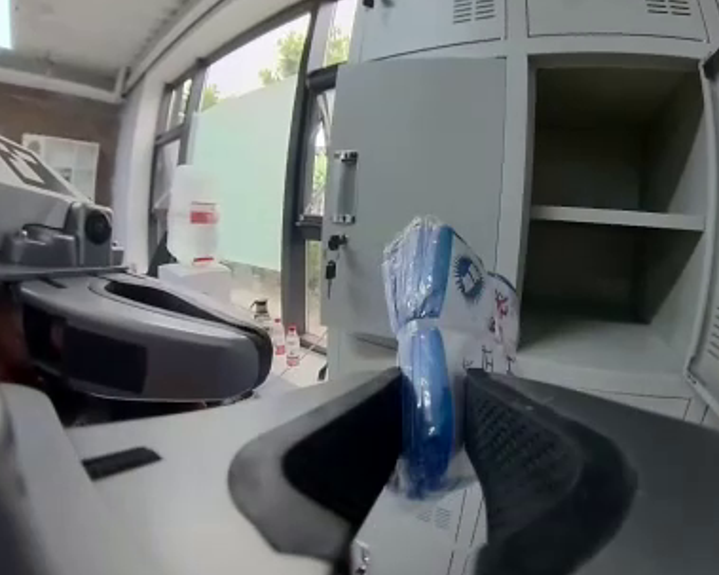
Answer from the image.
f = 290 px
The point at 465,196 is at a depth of 13 inches.
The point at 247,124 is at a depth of 72 inches.
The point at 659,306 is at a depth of 14 inches.
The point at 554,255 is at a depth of 24 inches.
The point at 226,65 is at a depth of 80 inches.
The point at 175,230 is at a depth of 52 inches.
